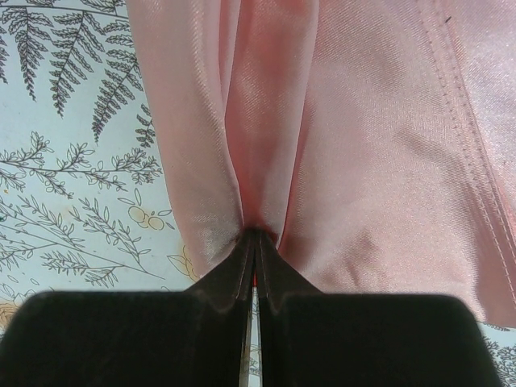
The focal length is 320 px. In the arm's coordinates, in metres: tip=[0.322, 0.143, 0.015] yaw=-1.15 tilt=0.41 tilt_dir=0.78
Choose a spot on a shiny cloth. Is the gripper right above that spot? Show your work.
Shiny cloth: pixel (347, 126)
Where the gripper would land: (255, 236)
Offset right in the image: about 0.034 m
Offset up in the image: about 0.055 m
Image right, in the arm's axes = (cos(yaw), sin(yaw)) = (cos(-1.15), sin(-1.15)) = (0.408, -0.913)
Image up, in the arm's axes = (-sin(yaw), cos(yaw)) = (0.913, 0.408)
Move = offset right * image right + offset up * image up = 0.034 * (0.408, -0.913) + 0.055 * (0.913, 0.408) = (0.064, -0.009) m
New position = tip + move = (0.322, 0.143) + (0.064, -0.009) = (0.386, 0.134) m
Distance to move = sqrt(0.064^2 + (-0.009)^2) = 0.065 m
Lined up (within 0.02 m)? 0.065 >= 0.02, so no
